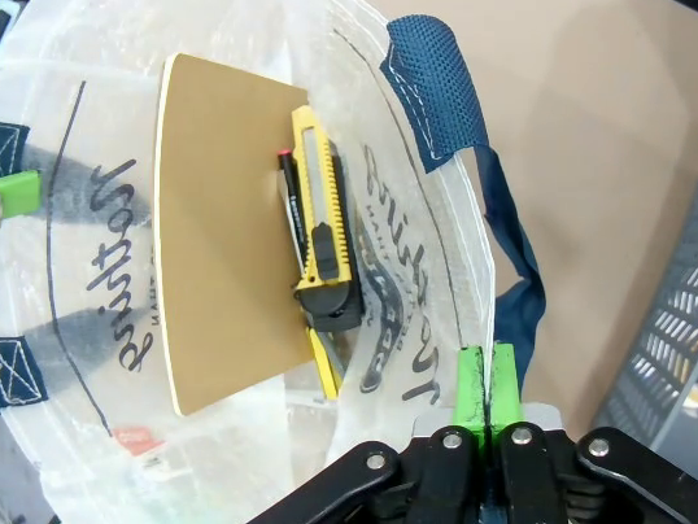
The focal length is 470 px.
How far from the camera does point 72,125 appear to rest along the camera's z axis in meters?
0.224

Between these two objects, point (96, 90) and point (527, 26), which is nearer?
point (96, 90)

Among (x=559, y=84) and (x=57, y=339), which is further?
(x=559, y=84)

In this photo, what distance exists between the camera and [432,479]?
0.278ft

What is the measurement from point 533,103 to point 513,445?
1.105 feet

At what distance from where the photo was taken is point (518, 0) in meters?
0.346

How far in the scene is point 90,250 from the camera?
0.260 m

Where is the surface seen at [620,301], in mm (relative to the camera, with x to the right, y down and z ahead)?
(234, 34, 356)

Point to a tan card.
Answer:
[221,226]

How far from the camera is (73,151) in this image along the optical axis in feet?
0.763

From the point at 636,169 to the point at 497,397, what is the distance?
336 millimetres

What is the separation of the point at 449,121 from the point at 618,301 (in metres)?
0.309

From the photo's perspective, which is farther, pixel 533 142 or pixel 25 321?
pixel 533 142

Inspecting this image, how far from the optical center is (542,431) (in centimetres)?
9.3

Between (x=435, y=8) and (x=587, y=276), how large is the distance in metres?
0.262

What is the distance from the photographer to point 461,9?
0.353m

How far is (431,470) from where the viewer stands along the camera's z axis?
0.087 meters

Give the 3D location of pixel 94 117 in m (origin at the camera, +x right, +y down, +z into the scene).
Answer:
(-0.146, -0.082, 0.232)
